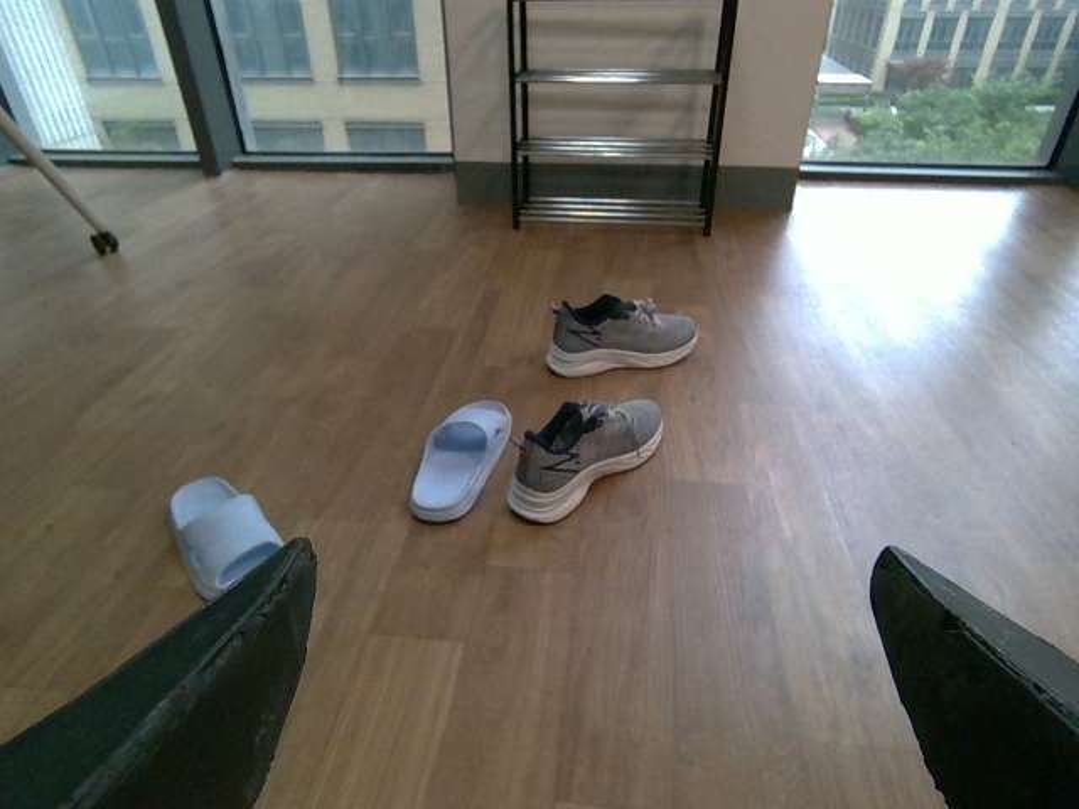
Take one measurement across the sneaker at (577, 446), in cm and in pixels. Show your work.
Real size ≈ 9.7 cm
Edges: (556, 415), (598, 476)
Size in pixels = √((598 - 556)² + (476 - 415)²) = 74 px
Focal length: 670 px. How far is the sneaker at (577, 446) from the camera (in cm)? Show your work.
Depth = focal length × real size / size in pixels = 670 × 9.7 / 74 = 87.8 cm
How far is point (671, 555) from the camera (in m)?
0.794
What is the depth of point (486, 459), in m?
0.922
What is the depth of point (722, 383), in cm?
112.4
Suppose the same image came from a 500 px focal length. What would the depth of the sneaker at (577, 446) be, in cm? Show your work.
Depth = focal length × real size / size in pixels = 500 × 9.7 / 74 = 65.5 cm
